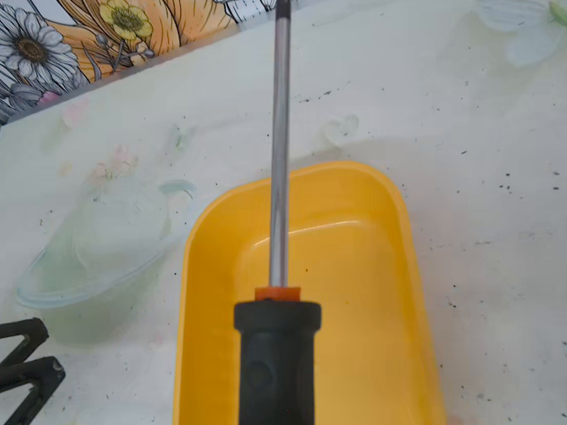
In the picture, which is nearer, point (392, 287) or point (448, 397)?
point (448, 397)

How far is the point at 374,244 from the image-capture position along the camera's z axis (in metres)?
0.272

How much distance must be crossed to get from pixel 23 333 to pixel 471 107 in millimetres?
390

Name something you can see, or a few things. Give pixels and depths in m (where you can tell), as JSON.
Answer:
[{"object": "bin", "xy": [381, 305], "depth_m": 0.253}, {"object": "screwdriver", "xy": [277, 368], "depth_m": 0.087}, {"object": "clear plastic dome-like lid", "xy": [108, 245]}]

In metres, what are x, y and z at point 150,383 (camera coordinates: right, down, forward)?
(-0.120, 0.145, 0.298)

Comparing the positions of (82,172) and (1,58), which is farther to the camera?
(1,58)

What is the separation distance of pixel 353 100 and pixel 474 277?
0.181 metres

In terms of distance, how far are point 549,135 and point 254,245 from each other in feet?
0.775

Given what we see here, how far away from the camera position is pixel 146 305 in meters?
0.331

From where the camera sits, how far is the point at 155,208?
1.227 ft

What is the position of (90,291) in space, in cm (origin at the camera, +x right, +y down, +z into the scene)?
(-20.8, 8.1, 36.4)

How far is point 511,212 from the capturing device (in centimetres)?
24.7

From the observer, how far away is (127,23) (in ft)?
1.637

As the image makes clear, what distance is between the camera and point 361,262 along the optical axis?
0.271 metres

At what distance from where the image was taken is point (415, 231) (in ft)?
0.869

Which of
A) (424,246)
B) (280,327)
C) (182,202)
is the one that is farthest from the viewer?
(182,202)

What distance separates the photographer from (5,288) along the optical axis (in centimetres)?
42.3

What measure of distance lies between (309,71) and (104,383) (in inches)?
13.75
